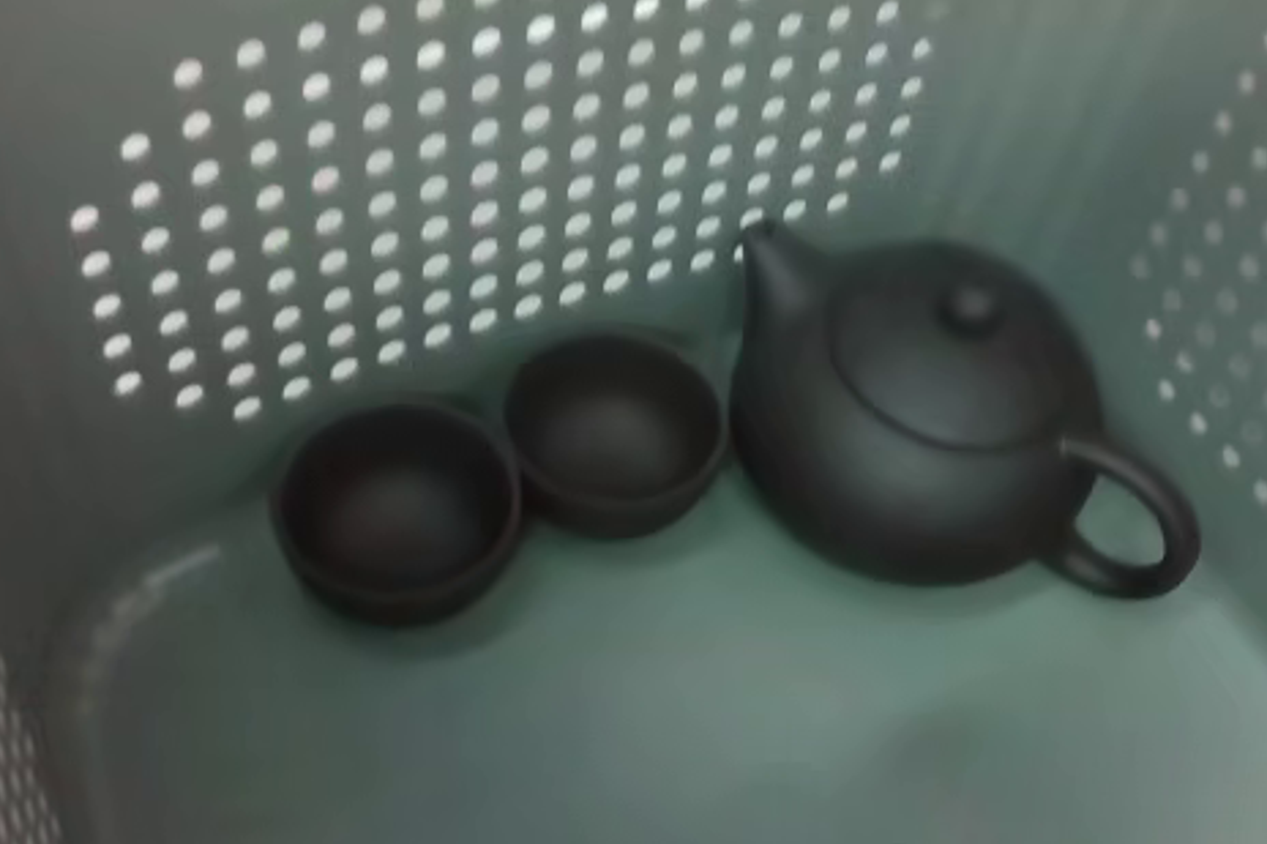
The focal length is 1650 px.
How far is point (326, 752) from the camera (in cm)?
31.6
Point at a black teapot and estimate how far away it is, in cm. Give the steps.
Location: (916, 400)
Edge pixels: (958, 581), (982, 251)
Size in the image = √((982 − 958)² + (581 − 251)²) = 331 px
True size ≈ 7.0 cm
Depth = focal length × true size ÷ size in the image = 1650 × 7.0 ÷ 331 = 34.9 cm
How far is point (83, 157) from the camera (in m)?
0.248
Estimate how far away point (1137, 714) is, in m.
0.352
